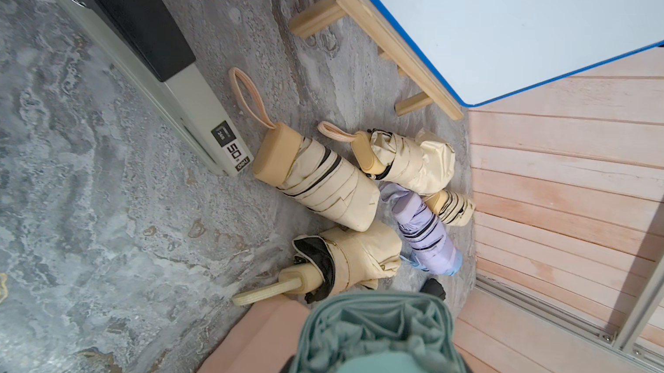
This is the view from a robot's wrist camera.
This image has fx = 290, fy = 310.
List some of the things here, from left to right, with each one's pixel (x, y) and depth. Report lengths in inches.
1. beige folded umbrella: [306, 171]; 11.3 in
2. beige folded umbrella: [334, 261]; 12.6 in
3. beige folded umbrella: [423, 164]; 15.4 in
4. purple folded umbrella: [434, 251]; 19.1 in
5. beige folded umbrella: [452, 209]; 21.3 in

